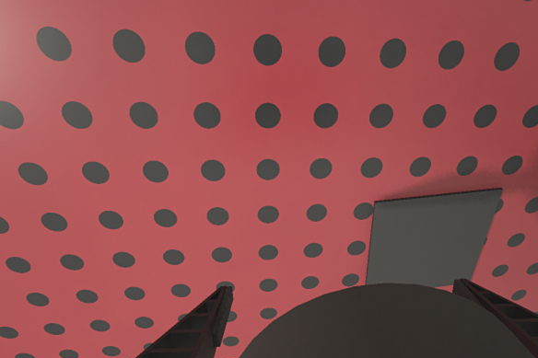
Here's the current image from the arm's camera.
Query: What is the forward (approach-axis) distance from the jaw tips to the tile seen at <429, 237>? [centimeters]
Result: 10.2 cm
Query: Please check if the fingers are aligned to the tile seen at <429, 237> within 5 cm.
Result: no
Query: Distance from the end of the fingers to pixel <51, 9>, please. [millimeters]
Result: 179 mm
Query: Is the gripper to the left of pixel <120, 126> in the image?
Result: no
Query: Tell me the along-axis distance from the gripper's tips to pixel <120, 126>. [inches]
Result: 2.4 in
